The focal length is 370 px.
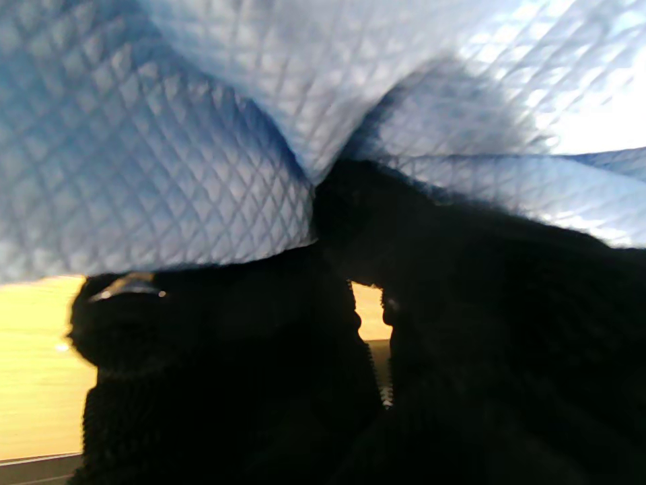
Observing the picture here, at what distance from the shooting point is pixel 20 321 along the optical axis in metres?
0.126

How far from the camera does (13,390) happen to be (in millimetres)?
180

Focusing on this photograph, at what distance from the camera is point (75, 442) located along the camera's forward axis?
0.311 m

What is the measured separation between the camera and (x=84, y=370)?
6.95 inches

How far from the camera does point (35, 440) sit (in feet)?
0.924

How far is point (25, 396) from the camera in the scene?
191 mm

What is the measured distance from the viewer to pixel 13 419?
223 mm
